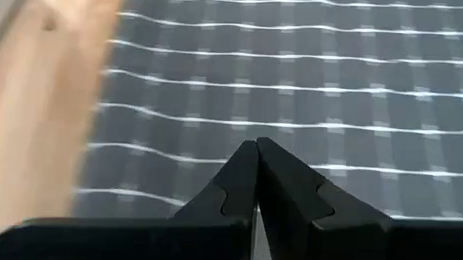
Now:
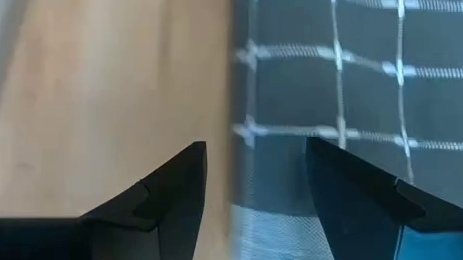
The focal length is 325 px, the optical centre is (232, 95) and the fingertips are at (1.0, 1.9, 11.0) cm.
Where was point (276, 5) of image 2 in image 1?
[118, 118]
